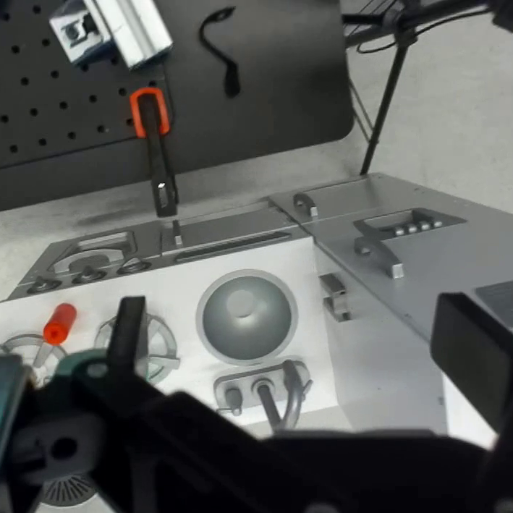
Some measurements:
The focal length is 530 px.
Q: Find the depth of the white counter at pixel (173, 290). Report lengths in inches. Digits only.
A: 33.1
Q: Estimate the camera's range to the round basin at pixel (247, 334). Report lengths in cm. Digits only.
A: 87.4
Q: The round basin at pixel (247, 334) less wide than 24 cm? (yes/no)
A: Yes.
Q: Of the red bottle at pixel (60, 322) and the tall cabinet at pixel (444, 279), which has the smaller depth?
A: tall cabinet
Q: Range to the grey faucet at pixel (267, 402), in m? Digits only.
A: 0.849
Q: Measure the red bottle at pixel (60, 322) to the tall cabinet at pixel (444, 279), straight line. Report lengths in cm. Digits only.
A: 50.6
